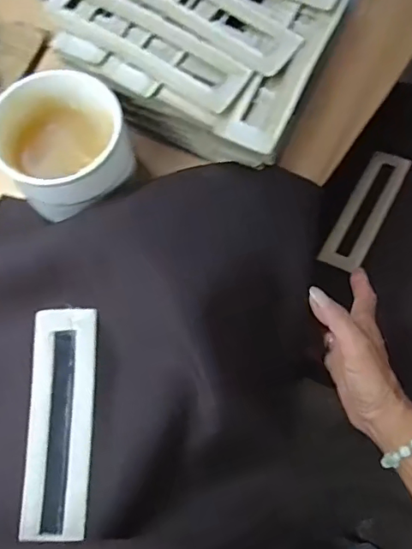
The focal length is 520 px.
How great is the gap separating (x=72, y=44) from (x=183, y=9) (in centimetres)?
8.0

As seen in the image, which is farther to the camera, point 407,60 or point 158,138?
point 407,60

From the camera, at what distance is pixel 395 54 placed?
508mm

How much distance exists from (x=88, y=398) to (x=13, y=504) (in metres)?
0.078

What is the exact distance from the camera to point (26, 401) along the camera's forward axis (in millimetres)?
350

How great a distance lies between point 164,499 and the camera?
0.343m

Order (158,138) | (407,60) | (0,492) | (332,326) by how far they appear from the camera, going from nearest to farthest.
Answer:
(0,492) → (332,326) → (158,138) → (407,60)

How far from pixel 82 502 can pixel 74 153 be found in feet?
0.769

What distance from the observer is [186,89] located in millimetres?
362

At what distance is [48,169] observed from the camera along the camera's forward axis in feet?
1.245

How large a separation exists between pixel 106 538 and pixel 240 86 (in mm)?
303

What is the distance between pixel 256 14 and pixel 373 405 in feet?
0.943

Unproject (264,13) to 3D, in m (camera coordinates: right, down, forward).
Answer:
(0.042, -0.182, 0.383)

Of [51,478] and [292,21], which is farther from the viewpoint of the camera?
[292,21]

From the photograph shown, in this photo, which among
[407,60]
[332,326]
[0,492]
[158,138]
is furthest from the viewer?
[407,60]

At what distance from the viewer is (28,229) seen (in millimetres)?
412

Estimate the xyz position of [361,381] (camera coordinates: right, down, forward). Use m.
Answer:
(0.111, 0.076, 0.353)

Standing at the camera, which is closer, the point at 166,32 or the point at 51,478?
the point at 51,478

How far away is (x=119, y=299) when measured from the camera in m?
0.362

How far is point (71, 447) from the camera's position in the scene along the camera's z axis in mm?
336

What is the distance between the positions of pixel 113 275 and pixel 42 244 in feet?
0.165

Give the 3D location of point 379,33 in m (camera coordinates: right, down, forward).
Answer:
(0.158, -0.215, 0.477)

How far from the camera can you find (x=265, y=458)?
1.243 ft
